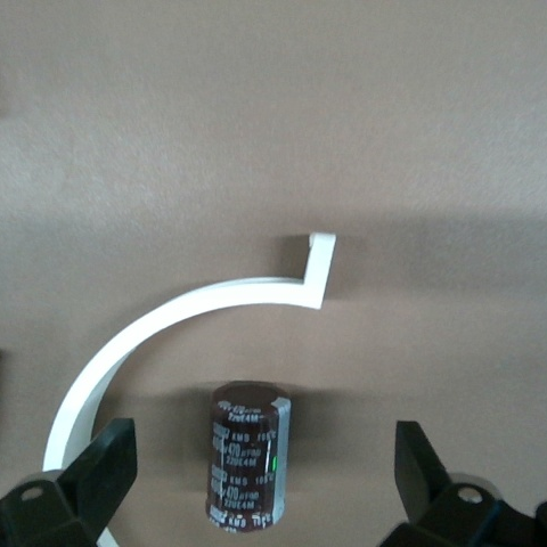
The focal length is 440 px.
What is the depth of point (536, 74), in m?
0.162
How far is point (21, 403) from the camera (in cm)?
18.0
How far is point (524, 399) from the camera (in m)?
0.181
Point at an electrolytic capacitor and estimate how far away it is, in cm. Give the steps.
Position in the image: (247, 458)
Endpoints: (211, 455), (286, 459)
Apparent span = sqrt((286 - 211)^2 + (459 - 455)^2) = 75 px
True span: about 2.7 cm
Depth = focal length * true span / apparent span = 440 * 2.7 / 75 = 15.8 cm
